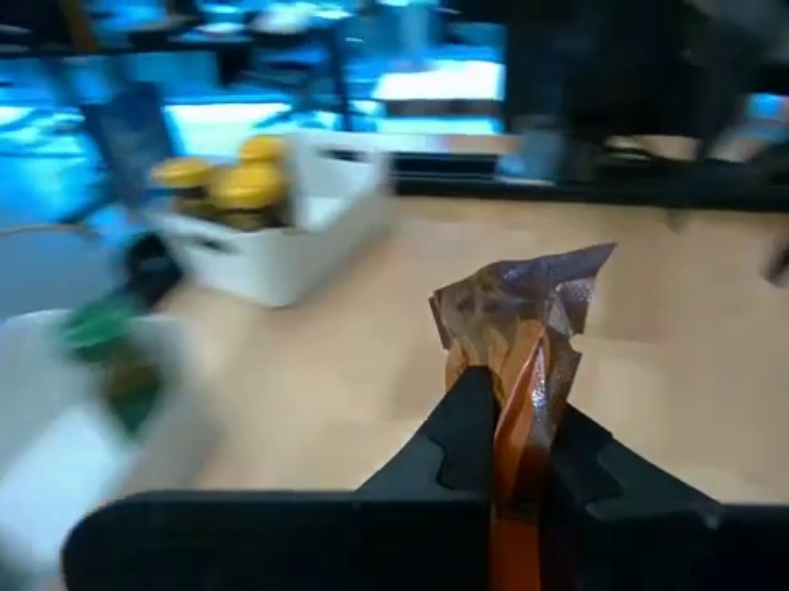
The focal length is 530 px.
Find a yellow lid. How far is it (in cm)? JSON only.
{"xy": [181, 173], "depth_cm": 43.4}
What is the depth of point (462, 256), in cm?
49.6
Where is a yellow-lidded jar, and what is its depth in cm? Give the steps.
Location: (250, 186)
Edge pixels: (248, 166), (248, 230)
Size in pixels = 230 - 166 = 64 px
Physical size ≈ 5.1 cm
Depth = focal length · physical size / size in pixels = 530 · 5.1 / 64 = 42.2 cm
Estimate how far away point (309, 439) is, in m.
0.351
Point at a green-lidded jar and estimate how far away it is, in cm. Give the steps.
Location: (101, 342)
Edge pixels: (85, 306), (155, 405)
Size in pixels = √((155 - 85)² + (405 - 306)²) = 121 px
Physical size ≈ 6.6 cm
Depth = focal length · physical size / size in pixels = 530 · 6.6 / 121 = 28.9 cm
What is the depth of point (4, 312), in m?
1.981
